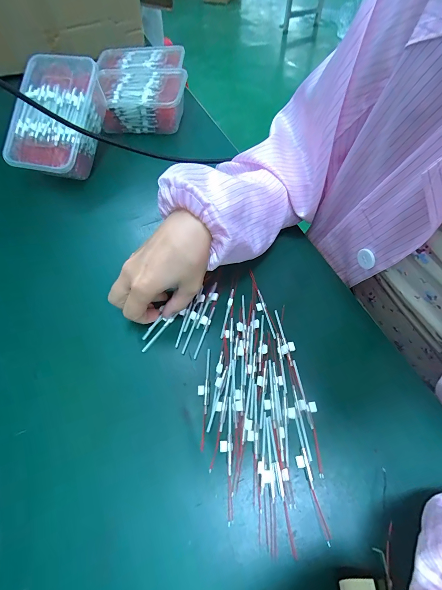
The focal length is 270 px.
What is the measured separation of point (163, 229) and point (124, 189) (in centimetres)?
30.2

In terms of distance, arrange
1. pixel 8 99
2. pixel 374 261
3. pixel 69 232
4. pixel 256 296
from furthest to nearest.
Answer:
pixel 8 99, pixel 69 232, pixel 256 296, pixel 374 261

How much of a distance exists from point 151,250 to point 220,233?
6.4 cm

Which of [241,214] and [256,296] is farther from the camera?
[256,296]

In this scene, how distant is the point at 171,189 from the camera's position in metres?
0.236

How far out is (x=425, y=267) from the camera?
0.702 ft

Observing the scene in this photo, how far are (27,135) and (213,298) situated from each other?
0.369 metres

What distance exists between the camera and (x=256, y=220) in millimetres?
281

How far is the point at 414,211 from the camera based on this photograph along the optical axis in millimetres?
200

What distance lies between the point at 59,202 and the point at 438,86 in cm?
49.0

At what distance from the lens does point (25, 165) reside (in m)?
0.388

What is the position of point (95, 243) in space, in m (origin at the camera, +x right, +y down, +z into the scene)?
(-0.239, -0.098, 0.515)

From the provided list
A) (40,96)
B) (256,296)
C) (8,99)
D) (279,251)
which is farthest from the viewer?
(8,99)

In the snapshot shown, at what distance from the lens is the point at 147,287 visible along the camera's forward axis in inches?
9.35

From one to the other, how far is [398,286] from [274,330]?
0.395 feet

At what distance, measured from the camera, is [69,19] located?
582mm

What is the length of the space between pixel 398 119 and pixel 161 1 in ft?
3.899

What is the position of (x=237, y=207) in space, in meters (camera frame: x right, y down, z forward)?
(0.016, -0.084, 0.260)

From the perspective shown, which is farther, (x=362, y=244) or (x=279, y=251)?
(x=279, y=251)

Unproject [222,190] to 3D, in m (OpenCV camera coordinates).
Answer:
(0.002, -0.098, 0.254)

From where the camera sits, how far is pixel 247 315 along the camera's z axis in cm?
29.3

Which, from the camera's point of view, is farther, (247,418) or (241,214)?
(241,214)

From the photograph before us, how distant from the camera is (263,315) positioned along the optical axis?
29.3 centimetres
